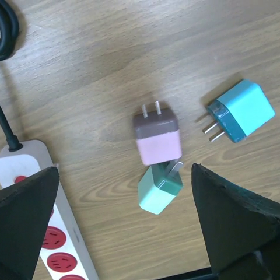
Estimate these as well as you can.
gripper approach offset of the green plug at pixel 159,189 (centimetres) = 2.6
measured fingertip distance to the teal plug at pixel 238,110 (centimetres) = 12.4
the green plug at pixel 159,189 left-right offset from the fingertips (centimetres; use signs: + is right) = 3.1
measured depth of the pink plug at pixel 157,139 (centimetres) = 21.2
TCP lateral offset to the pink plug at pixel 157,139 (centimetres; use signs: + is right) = 2.9
